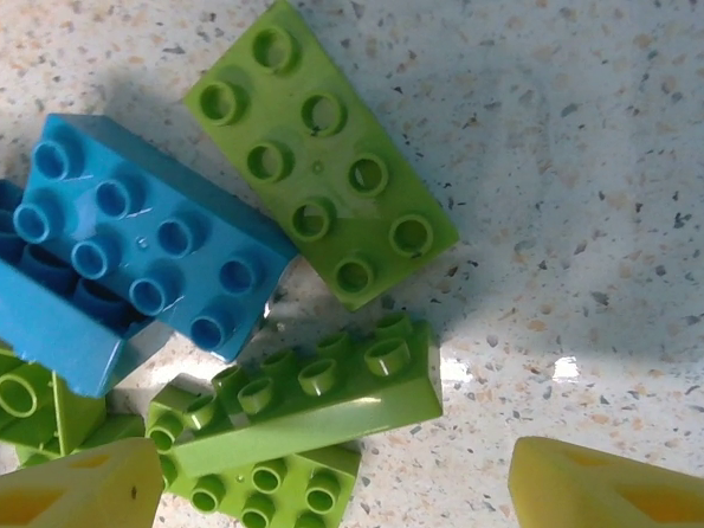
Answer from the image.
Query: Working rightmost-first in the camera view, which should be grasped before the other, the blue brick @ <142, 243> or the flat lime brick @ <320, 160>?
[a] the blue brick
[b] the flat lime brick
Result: [b] the flat lime brick
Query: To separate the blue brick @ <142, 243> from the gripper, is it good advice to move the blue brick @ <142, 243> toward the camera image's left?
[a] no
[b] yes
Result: [b] yes
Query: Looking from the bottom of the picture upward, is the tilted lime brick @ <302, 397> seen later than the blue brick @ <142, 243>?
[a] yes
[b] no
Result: [b] no
